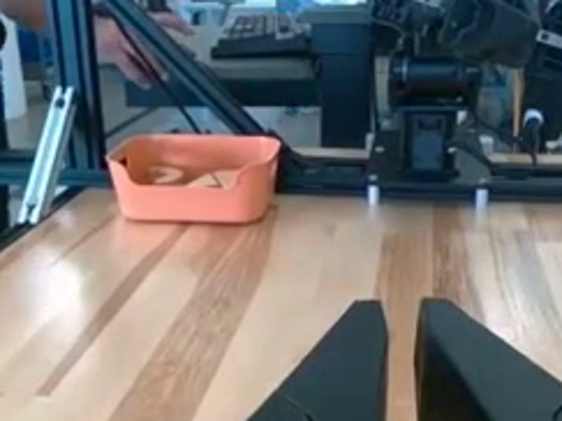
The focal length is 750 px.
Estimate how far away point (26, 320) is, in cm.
52.1
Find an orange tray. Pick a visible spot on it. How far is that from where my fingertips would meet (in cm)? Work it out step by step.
Where the fingertips would meet: pixel (404, 334), depth ~ 10.9 cm
Orange tray: pixel (172, 174), depth ~ 74.3 cm
Forward = object depth - fingertip depth = 74.3 - 10.9 = 63.4 cm
Right of the fingertips ~ -16.7 cm
Down from the fingertips ~ -5.0 cm
Total distance = sqrt(forward**2 + right**2 + down**2) = sqrt(63.4**2 + (-16.7)**2 + (-5.0)**2) = 65.8 cm
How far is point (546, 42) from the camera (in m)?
0.592
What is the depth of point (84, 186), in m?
0.801
